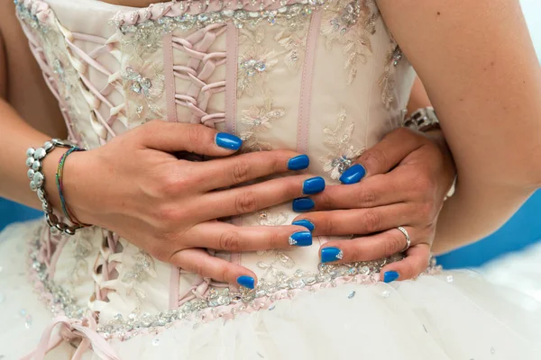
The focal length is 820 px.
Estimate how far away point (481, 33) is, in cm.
48.1
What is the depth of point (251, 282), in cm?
52.0
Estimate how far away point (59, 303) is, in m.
0.607
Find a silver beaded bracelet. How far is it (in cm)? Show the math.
Pixel: (41, 184)
Opposite edges: (38, 148), (57, 233)
Apparent size = √((57 - 38)² + (233 - 148)²) = 87 px
True size ≈ 6.2 cm
Depth = focal length × true size / apparent size = 820 × 6.2 / 87 = 58.4 cm
